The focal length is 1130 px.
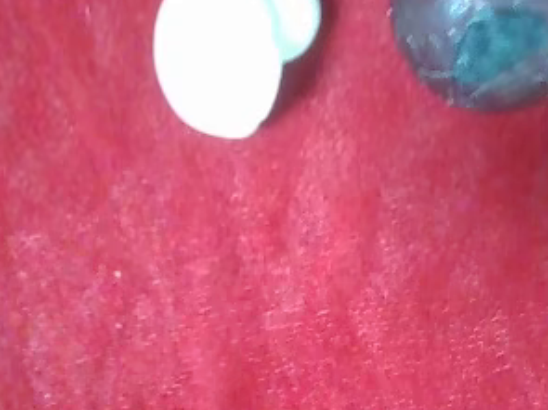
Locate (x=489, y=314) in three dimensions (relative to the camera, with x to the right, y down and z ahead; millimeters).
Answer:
(68, 34, 357)

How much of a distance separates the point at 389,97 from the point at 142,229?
8.6cm

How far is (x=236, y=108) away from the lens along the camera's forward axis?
0.31 m

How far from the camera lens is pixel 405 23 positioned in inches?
11.62

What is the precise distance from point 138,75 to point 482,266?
121 mm

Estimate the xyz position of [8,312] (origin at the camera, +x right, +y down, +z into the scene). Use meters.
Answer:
(-0.082, 0.033, 0.357)

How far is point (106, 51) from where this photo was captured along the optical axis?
337 mm

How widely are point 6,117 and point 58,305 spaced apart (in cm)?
6.1

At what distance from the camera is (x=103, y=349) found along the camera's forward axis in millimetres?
361

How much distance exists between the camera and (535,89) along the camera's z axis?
11.56 inches

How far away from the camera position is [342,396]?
0.36m

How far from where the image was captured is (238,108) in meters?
0.31

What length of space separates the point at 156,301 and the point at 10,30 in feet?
0.31

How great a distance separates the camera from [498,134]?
343 millimetres

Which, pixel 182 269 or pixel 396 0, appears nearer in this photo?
pixel 396 0

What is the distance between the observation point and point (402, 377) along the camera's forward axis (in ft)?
1.19

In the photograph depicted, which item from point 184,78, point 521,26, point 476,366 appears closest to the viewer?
point 521,26

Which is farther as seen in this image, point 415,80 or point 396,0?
point 415,80

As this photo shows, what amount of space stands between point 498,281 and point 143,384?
11.7cm

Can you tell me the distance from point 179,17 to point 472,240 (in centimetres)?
11.6

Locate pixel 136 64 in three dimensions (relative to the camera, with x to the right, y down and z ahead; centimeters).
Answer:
(-4.1, -4.2, 33.8)

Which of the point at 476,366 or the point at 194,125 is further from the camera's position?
the point at 476,366

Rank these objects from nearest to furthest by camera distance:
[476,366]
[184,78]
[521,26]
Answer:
1. [521,26]
2. [184,78]
3. [476,366]
